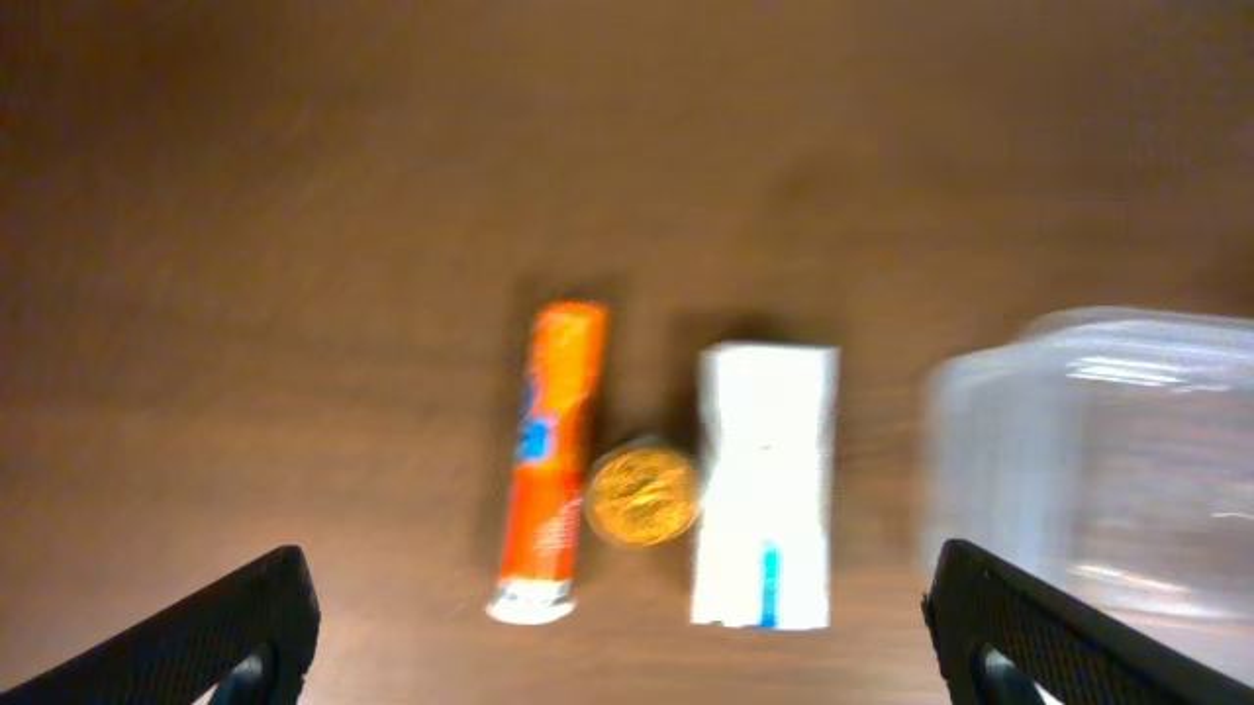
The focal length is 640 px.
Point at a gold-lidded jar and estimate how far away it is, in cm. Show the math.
Position in the image: (641, 506)
Opposite edges: (625, 446), (658, 542)
Size in the image = √((658 - 625)² + (542 - 446)²) = 102 px
Actual size ≈ 4.2 cm
Depth = focal length · actual size / size in the image = 640 · 4.2 / 102 = 26.4 cm
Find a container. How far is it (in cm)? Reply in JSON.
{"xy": [1090, 420], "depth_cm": 31.0}
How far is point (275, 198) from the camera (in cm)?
32.5
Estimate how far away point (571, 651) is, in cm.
30.6
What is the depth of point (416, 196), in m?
0.324
